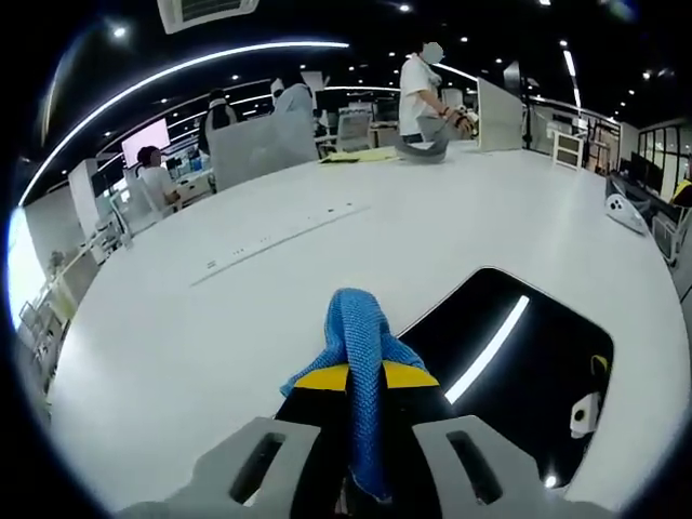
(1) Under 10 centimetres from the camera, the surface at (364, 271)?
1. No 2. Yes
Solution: 1
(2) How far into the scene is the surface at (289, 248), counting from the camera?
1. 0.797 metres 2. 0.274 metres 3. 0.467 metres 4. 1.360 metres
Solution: 2
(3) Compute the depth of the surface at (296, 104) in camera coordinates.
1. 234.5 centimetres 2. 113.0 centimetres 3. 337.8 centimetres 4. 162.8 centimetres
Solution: 4
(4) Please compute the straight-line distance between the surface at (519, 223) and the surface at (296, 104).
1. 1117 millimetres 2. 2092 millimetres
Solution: 2
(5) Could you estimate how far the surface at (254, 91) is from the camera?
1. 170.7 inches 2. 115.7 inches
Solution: 1
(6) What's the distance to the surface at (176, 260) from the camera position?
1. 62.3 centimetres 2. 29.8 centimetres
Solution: 2
